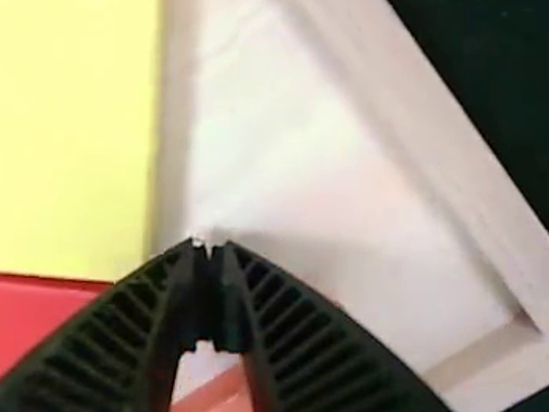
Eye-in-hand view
### Tell me the distance from the camera to the spot at pixel (251, 21). (Unit: metres)
Approximately 0.120 m

### please estimate depth for the spot at pixel (128, 186)
(Unit: metres)
Approximately 0.128 m

### the depth at the spot at pixel (272, 95)? (Unit: metres)
Approximately 0.126 m

### What's the distance from my viewpoint to the spot at pixel (186, 28)? (Unit: metres)
Approximately 0.120 m

### Compute the norm of the vector from the spot at pixel (272, 95) to the spot at pixel (239, 311). (Unit: metres)
Approximately 0.038 m

### Checking: how far is the spot at pixel (365, 16) from my camera right now? (Unit: metres)
Approximately 0.118 m

